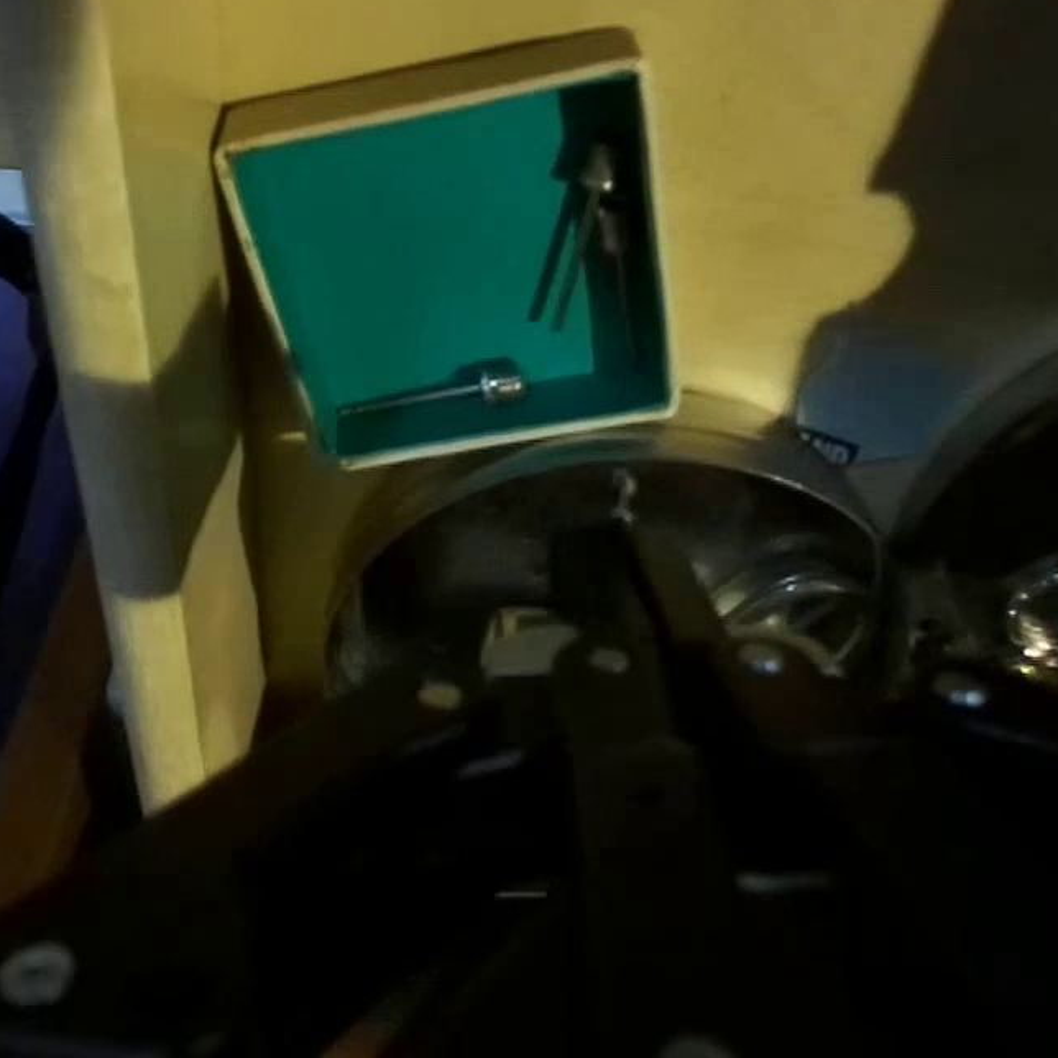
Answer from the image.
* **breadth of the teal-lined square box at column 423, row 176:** 7.1 cm
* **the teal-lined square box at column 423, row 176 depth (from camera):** 20.6 cm
